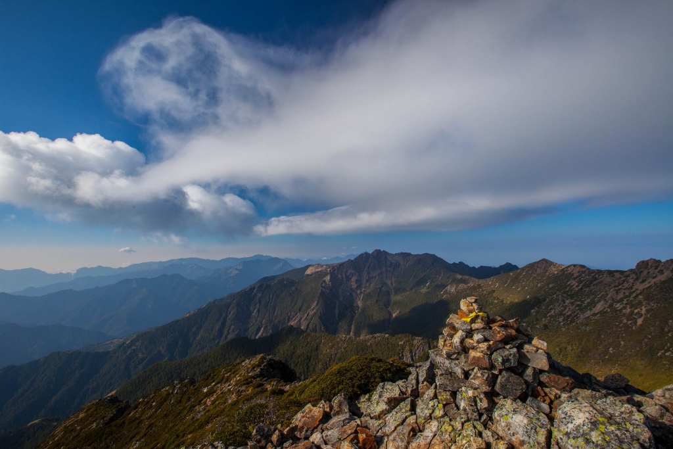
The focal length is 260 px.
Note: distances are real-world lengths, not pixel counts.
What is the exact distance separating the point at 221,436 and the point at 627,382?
4092 centimetres

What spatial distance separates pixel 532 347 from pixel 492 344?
2950 mm

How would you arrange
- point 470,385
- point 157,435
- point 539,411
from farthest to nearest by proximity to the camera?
1. point 157,435
2. point 470,385
3. point 539,411

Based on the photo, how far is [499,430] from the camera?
17.0 metres

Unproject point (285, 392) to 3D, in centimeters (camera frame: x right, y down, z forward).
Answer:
(-1019, 3352, 5138)

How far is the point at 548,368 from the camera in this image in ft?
63.3

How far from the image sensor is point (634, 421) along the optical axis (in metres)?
14.4

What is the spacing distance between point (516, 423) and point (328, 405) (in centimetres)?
1661

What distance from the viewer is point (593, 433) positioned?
1418 centimetres

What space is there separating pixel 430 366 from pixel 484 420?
7.42 meters

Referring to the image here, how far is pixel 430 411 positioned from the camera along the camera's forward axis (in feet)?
66.9

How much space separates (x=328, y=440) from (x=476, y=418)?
38.3 ft

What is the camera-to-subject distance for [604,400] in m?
16.0

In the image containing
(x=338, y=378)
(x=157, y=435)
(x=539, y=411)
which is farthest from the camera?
(x=157, y=435)

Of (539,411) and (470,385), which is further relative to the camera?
(470,385)

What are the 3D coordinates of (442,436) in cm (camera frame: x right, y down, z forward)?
(746, 1493, 1806)

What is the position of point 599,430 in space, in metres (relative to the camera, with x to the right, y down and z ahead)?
(14.54, 11.43, 14.23)

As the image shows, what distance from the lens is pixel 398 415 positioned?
71.4ft

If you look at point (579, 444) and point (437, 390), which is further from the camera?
point (437, 390)

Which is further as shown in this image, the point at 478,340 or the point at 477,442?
the point at 478,340

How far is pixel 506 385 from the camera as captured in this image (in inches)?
756

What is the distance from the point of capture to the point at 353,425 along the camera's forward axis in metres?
21.5

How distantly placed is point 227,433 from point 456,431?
24939 mm
